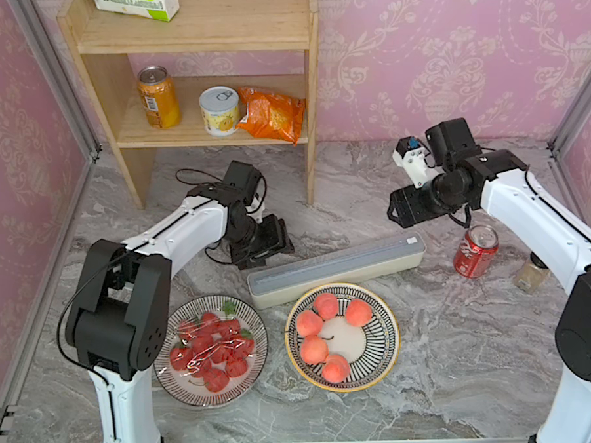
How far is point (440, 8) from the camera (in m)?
0.973
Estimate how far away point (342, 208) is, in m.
1.112
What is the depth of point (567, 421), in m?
0.599
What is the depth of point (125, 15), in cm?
83.2
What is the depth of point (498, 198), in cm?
62.3
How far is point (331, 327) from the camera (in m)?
0.910
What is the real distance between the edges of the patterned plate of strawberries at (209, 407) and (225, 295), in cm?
19.6
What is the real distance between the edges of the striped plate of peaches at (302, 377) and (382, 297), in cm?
21.0
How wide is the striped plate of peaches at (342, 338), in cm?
20.2
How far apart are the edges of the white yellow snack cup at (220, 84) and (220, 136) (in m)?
0.101
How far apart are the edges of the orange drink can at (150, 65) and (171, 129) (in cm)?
12.4
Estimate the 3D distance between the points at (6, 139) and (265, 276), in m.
0.557
